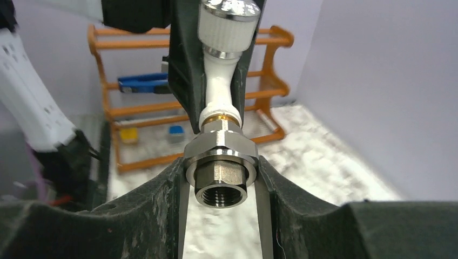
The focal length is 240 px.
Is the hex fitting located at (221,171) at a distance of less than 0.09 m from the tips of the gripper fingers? yes
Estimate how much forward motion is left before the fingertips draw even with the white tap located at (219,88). 0.046 m
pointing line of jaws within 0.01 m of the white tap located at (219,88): no
